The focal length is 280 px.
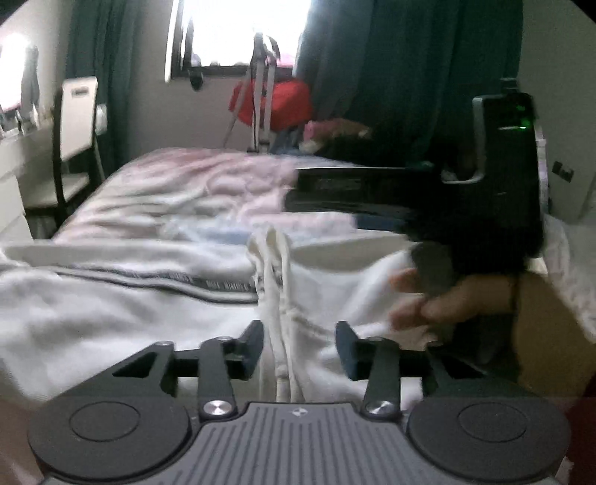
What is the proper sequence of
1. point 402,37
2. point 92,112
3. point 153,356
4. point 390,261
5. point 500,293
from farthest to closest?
point 402,37, point 92,112, point 390,261, point 500,293, point 153,356

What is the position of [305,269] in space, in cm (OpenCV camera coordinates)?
(0.5, 0.9, 29.2)

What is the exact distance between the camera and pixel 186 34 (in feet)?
4.077

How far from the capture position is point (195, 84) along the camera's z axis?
1344 millimetres

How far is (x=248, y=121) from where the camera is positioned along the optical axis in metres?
1.233

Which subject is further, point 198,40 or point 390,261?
point 198,40

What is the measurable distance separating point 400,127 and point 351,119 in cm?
33.4

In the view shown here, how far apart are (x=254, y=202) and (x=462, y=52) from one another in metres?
1.884

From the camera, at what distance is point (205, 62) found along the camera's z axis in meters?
1.391

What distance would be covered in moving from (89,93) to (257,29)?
83.7 centimetres

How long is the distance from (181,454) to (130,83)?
1.985 meters

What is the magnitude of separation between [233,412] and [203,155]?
63.1 cm

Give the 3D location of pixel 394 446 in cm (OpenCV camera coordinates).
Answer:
(2.0, 3.9, 4.7)

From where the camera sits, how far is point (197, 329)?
21.1 centimetres

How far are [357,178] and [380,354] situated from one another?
0.306ft

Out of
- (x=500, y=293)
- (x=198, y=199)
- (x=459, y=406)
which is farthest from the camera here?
(x=198, y=199)

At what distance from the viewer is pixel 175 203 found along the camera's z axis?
1.382 feet

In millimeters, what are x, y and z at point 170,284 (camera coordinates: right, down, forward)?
(-119, 22, 235)

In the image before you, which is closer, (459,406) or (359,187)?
(459,406)

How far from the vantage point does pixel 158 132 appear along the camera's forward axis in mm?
1475

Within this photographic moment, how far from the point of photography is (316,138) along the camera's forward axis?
1.335 meters

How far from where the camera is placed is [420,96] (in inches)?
56.42

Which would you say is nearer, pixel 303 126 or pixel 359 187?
pixel 359 187
